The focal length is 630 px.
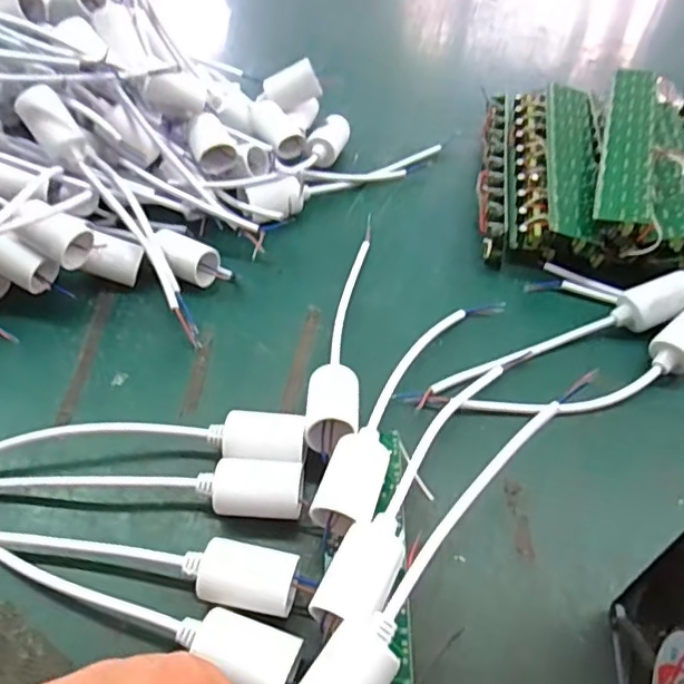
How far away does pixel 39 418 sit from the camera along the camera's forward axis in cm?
36.4

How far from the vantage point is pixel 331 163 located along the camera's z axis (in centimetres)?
51.6

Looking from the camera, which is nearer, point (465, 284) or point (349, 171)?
point (465, 284)

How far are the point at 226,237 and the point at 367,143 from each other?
0.168m

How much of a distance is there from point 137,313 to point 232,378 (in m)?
0.088

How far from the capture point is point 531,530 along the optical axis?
12.91 inches

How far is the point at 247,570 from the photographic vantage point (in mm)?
283

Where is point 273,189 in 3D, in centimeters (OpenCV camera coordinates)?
(-5.1, -11.4, 46.9)

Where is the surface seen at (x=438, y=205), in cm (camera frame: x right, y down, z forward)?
(7.7, -11.0, 50.3)

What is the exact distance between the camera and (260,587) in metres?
0.279

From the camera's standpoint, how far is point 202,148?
0.452 metres

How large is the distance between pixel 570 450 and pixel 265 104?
1.201 ft

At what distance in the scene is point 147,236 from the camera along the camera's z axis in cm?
42.1

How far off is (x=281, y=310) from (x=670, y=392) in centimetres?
25.3

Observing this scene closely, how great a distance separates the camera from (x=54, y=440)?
349 millimetres

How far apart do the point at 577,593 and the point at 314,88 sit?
428mm

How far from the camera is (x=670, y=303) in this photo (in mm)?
398

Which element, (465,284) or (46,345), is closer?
(46,345)

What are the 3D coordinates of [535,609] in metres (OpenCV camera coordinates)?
(0.094, 0.130, 0.303)

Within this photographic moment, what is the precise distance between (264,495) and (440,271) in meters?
0.224

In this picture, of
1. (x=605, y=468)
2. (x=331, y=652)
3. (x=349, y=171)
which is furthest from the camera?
(x=349, y=171)

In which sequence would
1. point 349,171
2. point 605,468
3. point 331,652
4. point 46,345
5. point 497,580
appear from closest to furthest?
point 331,652, point 497,580, point 605,468, point 46,345, point 349,171

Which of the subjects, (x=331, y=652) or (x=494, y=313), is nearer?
(x=331, y=652)
